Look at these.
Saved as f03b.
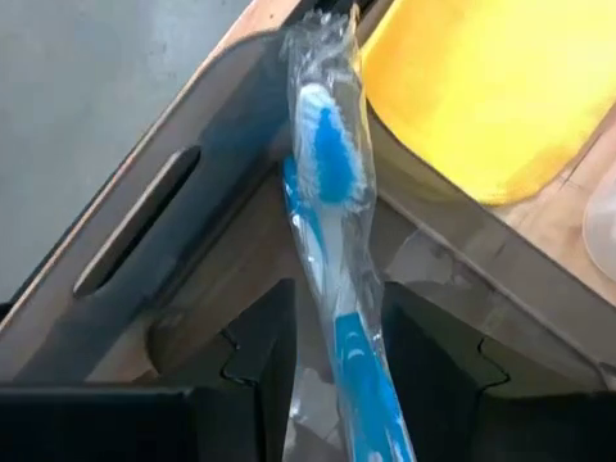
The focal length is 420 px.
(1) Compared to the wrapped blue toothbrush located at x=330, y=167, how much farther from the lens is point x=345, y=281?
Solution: 2.3cm.
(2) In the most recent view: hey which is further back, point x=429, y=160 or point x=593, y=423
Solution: Point x=429, y=160.
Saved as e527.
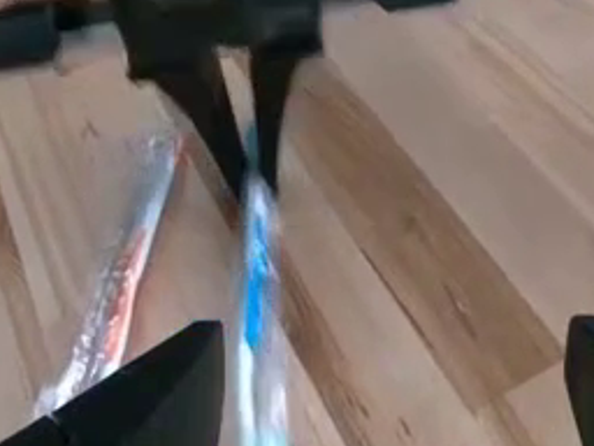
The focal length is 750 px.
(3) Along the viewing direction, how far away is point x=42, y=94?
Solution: 40.7cm.
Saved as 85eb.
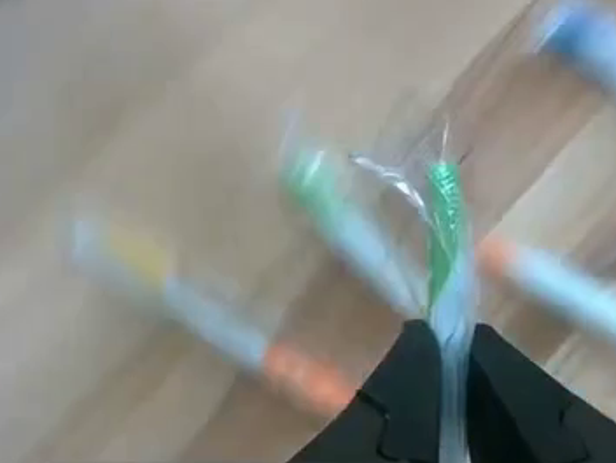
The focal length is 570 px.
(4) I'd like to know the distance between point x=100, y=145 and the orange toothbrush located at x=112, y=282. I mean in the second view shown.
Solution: 8.5cm.
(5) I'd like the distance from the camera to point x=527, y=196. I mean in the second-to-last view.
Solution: 31.5cm.
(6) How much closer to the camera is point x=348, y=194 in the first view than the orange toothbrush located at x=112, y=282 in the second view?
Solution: 22.5cm.
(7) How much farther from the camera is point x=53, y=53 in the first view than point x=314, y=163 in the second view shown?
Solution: 71.3cm.
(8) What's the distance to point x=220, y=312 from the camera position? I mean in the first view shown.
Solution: 17.6cm.
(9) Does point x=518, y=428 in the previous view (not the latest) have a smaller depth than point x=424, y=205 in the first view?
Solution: No.
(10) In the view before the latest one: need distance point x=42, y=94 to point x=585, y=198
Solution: 28.1cm.
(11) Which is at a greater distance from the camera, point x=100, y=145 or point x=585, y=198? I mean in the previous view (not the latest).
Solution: Point x=100, y=145.
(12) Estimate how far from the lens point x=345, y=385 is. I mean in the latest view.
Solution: 17.7cm.
